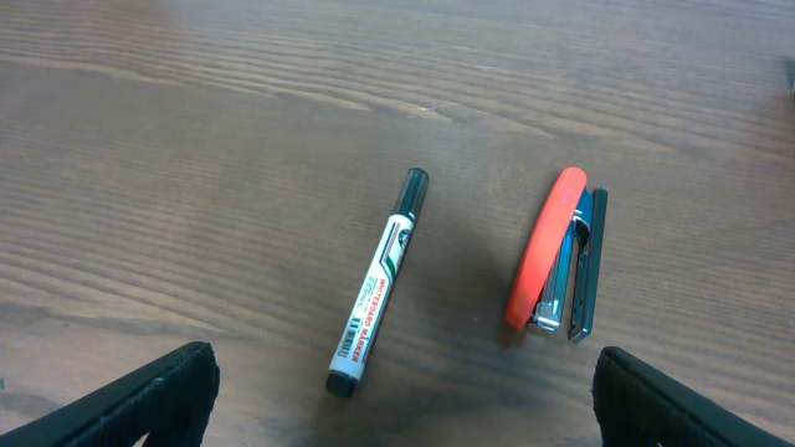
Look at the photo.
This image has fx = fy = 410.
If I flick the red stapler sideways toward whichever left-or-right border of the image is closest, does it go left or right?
Right.

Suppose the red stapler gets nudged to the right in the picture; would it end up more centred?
No.

